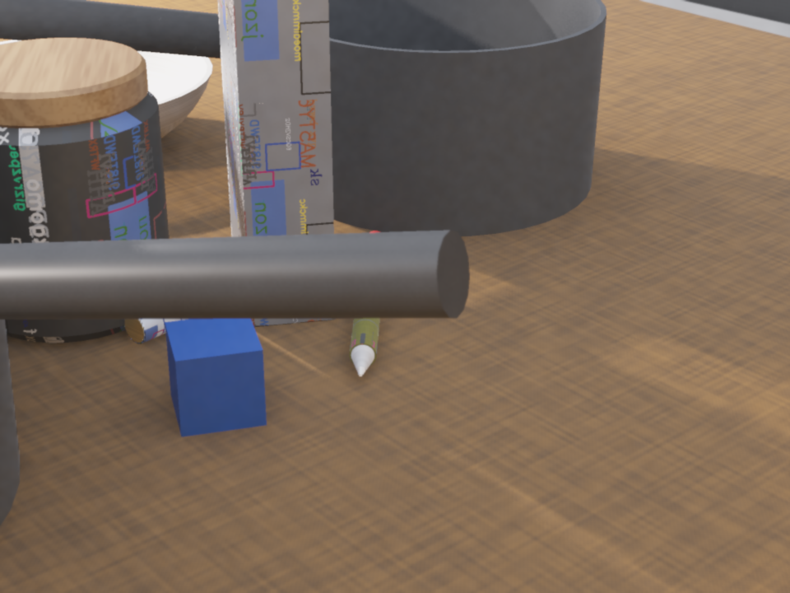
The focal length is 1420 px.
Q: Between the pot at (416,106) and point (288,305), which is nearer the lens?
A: point (288,305)
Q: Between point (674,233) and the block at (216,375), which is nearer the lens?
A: block at (216,375)
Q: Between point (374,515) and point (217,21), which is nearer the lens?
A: point (374,515)
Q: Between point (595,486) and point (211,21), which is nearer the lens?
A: point (595,486)
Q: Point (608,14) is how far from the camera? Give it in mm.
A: 1088
